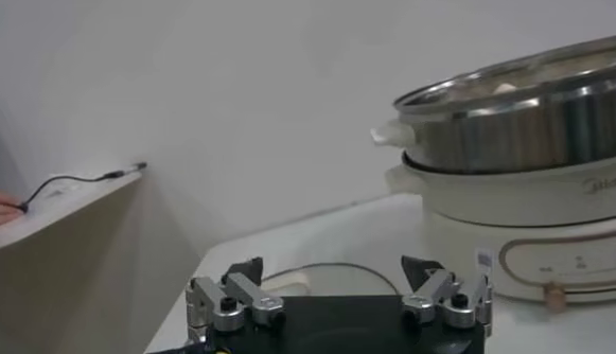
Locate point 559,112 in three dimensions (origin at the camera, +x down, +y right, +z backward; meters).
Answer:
(-0.051, 0.200, -0.274)

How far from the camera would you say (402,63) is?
690 millimetres

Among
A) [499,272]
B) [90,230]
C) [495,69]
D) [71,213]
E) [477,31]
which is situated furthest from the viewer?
[90,230]

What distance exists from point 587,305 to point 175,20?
0.765 meters

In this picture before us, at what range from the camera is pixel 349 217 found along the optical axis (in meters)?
0.714

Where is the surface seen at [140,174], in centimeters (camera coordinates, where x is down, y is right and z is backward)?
(-0.5, -34.9, -73.1)

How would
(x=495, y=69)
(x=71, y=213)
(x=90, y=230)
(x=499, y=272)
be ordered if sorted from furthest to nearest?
(x=90, y=230)
(x=71, y=213)
(x=495, y=69)
(x=499, y=272)

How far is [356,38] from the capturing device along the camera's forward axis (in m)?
0.682

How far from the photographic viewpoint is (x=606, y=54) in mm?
423

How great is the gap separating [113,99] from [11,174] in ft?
0.997

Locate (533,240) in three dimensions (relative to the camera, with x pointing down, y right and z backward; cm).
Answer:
(5.8, 20.8, -31.6)

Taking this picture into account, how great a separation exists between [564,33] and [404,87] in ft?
1.041

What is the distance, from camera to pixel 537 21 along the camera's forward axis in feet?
2.173

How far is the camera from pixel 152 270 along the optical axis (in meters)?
0.830

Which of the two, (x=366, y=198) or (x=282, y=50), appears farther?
(x=366, y=198)

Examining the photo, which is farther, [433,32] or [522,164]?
[433,32]

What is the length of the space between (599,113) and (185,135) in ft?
2.238

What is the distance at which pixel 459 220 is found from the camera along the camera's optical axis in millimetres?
371

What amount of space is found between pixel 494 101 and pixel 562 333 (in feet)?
0.704

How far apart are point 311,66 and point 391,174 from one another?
348 mm

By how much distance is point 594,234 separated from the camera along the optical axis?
11.63 inches

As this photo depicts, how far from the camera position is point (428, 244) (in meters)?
0.451

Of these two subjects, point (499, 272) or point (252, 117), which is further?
point (252, 117)
